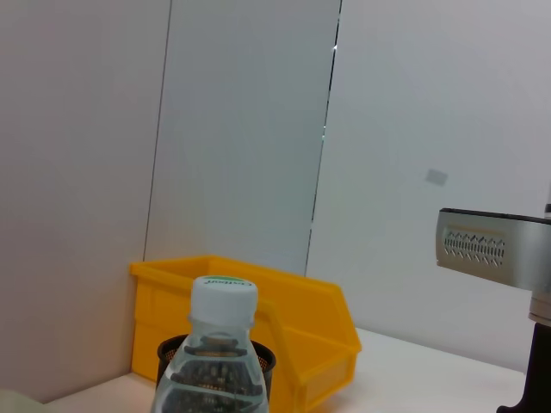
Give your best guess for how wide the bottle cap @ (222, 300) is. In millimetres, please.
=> 31 mm wide.
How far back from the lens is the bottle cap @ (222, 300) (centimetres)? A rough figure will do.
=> Around 24 cm.
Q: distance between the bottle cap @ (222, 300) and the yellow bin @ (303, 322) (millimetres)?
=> ~374 mm
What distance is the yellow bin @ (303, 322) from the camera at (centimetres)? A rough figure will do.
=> It's 59 cm away.
